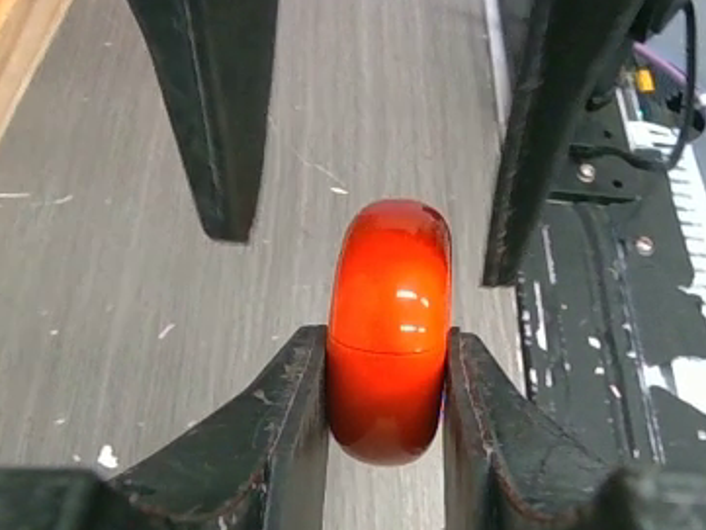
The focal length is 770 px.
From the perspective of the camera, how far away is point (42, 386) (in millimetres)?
346

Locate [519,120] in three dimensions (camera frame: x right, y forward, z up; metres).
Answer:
(0.023, 0.106, 0.020)

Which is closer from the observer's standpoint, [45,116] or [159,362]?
[159,362]

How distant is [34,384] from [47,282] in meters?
0.053

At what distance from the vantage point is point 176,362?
0.360 meters

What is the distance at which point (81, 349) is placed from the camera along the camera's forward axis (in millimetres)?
358

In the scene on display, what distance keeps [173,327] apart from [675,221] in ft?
0.961

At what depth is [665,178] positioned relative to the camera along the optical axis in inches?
18.30

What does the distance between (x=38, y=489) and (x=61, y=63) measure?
1.522 feet

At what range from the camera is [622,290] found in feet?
1.359

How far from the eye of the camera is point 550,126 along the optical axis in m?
0.105

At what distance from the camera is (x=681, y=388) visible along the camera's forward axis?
0.384 m

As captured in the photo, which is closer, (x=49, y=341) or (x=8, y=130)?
(x=49, y=341)

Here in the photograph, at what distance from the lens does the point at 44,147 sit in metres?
0.418

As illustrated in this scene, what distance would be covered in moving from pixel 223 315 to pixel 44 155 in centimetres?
13.7

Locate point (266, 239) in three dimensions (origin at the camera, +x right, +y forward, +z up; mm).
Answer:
(-45, 404, 13)

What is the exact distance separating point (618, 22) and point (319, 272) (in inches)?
12.19

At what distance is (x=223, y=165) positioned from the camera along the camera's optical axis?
12.2 cm

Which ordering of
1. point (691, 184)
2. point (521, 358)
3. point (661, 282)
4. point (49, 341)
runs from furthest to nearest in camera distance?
point (691, 184), point (661, 282), point (521, 358), point (49, 341)

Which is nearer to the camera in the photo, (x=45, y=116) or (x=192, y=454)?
(x=192, y=454)

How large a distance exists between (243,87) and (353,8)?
16.40 inches

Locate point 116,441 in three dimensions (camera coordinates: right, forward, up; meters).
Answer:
(-0.102, 0.337, -0.076)

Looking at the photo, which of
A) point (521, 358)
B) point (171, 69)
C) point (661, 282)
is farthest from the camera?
point (661, 282)
